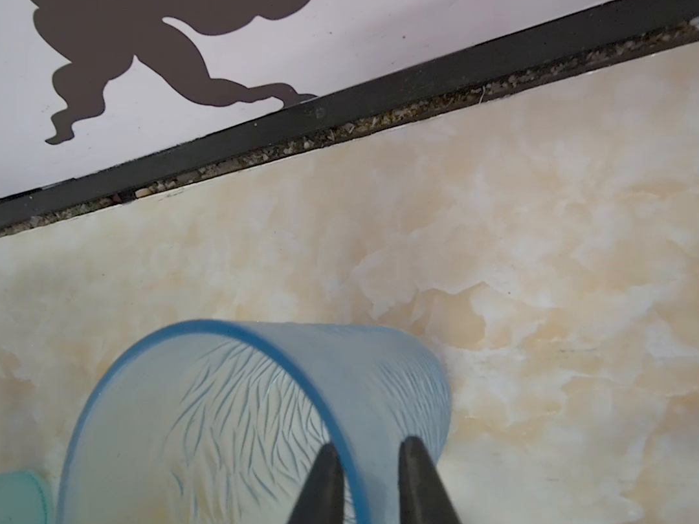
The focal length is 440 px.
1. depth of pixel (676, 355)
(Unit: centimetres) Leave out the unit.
18.2
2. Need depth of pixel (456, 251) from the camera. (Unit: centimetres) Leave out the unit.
22.1
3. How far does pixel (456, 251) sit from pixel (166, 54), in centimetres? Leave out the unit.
19.3
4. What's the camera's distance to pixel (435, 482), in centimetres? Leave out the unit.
8.3
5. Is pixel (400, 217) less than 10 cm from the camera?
no
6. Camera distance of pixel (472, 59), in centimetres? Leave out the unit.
24.1
